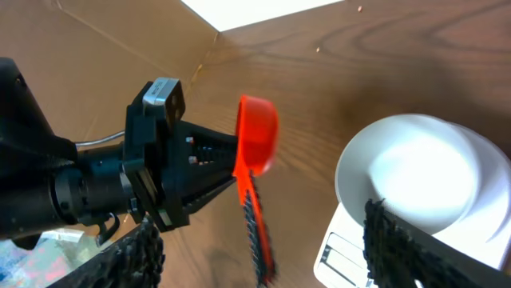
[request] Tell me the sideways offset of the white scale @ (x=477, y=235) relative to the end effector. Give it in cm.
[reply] 18.8 centimetres to the right.
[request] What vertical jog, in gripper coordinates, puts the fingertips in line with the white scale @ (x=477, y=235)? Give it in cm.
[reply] 8.9 centimetres down.
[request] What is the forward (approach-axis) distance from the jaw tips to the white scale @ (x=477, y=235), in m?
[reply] 0.093 metres.
